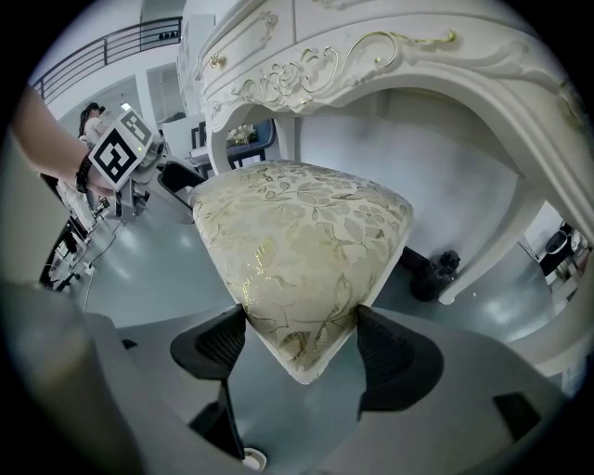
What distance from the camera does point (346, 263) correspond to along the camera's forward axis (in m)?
0.086

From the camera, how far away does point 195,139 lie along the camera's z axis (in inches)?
37.87

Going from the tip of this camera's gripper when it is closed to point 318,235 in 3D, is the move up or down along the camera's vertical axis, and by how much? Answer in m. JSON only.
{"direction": "up", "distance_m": 0.055}

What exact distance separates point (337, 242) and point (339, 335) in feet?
0.214

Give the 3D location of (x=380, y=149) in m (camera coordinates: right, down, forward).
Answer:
(0.287, -0.315, 0.409)

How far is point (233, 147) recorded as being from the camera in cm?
62.1

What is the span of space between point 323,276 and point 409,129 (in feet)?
1.753

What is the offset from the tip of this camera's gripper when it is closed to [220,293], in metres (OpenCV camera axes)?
(-0.324, 0.177, 0.408)

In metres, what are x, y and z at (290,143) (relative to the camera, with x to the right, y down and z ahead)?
(-0.046, -0.476, 0.622)

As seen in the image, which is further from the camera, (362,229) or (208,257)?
(208,257)

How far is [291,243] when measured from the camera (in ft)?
0.351

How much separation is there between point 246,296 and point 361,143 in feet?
1.971

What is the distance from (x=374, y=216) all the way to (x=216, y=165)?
57.8 cm

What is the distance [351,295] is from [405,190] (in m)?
0.517

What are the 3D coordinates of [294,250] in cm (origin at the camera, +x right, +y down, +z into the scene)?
(-0.4, 0.9, 10.2)

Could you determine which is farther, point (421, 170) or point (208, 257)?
point (208, 257)

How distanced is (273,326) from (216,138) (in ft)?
1.907

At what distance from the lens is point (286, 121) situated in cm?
53.3

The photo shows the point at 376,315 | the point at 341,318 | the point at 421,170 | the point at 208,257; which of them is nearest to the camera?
the point at 376,315

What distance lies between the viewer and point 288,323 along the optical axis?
7.8cm

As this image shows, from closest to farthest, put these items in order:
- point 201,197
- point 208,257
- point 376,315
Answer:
point 376,315 → point 201,197 → point 208,257

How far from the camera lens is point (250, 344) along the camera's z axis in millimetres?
390

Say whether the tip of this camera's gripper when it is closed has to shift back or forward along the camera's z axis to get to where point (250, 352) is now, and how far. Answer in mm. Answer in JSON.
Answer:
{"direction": "forward", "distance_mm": 265}

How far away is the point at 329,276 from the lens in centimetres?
8.7

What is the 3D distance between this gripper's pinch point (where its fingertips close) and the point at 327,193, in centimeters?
10.1

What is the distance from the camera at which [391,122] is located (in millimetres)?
330

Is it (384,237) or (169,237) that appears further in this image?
(169,237)
